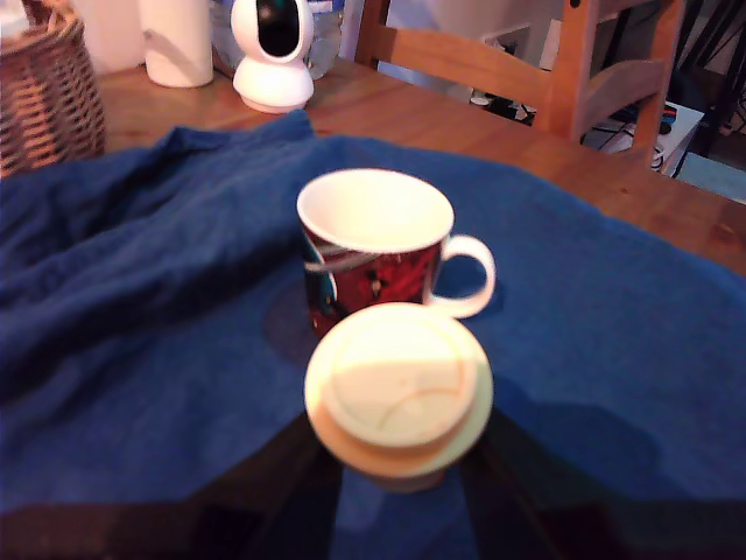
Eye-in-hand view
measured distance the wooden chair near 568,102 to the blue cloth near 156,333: 53.3 cm.
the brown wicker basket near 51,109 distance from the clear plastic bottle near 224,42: 29.0 cm.
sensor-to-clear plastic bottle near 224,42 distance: 57.5 cm.
